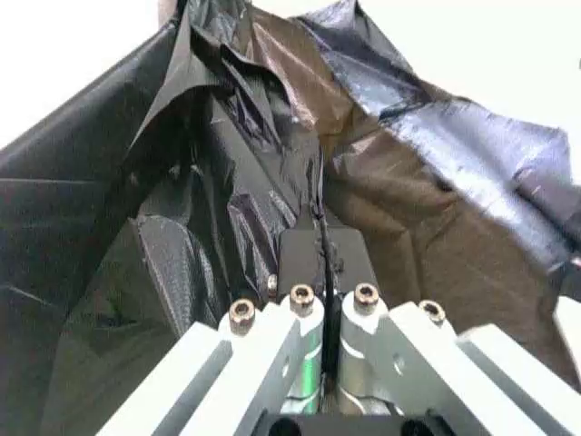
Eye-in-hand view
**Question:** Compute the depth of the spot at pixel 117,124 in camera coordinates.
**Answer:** It's roughly 246 mm from the lens.

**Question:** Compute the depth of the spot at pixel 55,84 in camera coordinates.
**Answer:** It's roughly 227 mm from the lens.

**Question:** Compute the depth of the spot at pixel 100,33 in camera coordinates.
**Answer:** It's roughly 240 mm from the lens.

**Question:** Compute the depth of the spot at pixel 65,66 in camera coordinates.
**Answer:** It's roughly 230 mm from the lens.

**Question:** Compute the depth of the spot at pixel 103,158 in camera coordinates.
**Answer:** It's roughly 245 mm from the lens.

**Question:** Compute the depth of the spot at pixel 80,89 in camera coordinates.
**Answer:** It's roughly 240 mm from the lens.

